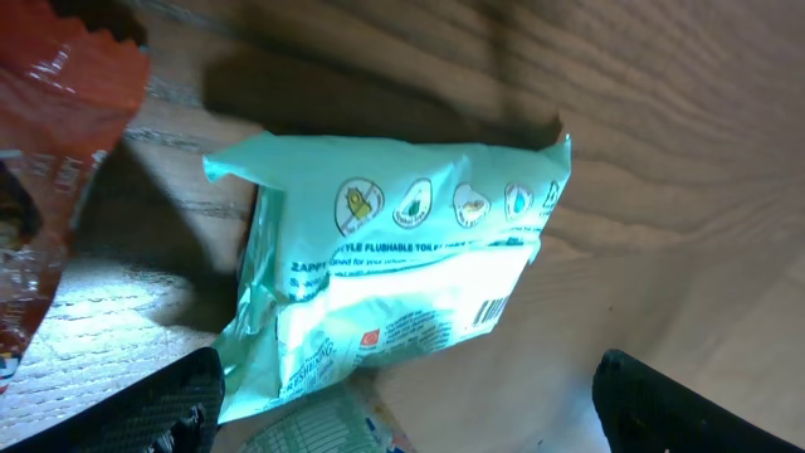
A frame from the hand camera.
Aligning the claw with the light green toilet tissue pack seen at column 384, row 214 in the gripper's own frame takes 0.004 metres left and 0.033 metres up.
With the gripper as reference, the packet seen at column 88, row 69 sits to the left.
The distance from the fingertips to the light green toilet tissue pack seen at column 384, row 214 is 0.037 metres.
